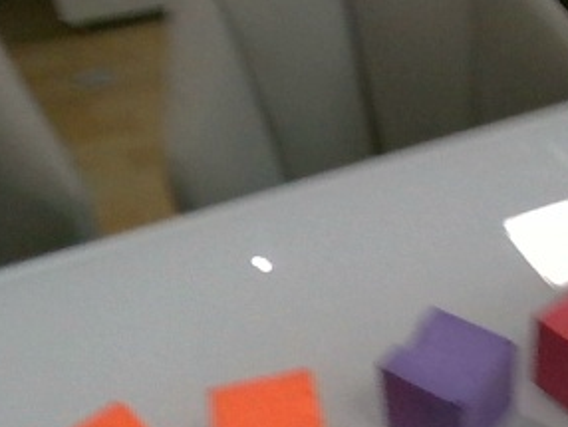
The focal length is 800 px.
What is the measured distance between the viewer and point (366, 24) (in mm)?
921

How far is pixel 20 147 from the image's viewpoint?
79.7 cm

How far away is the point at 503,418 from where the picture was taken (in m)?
0.475

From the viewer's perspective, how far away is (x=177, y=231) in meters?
0.724

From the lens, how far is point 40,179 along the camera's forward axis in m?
0.793

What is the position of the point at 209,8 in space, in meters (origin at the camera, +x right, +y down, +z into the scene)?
(-0.073, -0.210, 0.866)

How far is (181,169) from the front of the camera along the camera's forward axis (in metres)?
0.818

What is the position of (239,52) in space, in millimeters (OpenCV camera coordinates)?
(-44, -169, 880)

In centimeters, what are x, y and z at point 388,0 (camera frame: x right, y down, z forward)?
(11.9, -23.7, 91.0)

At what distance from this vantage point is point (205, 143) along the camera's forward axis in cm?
83.4

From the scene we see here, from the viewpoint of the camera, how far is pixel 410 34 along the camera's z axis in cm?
91.2

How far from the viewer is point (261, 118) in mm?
900
